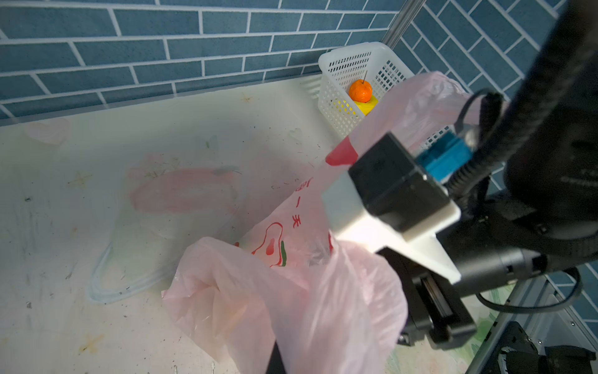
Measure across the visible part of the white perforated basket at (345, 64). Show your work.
Physical span ~ 24.2 cm
Opposite edges: (319, 108), (387, 46)
Span in the image = sqrt((387 - 319)**2 + (108 - 46)**2) = 92 px
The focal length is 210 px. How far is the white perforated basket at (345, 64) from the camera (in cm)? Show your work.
Depth = focal length * physical span / span in the image = 210 * 24.2 / 92 = 55.2 cm
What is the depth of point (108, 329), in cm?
26.9
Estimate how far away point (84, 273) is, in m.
0.281
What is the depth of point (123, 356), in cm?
26.4
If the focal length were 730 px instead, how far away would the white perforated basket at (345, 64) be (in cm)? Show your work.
Depth = focal length * physical span / span in the image = 730 * 24.2 / 92 = 192.0 cm
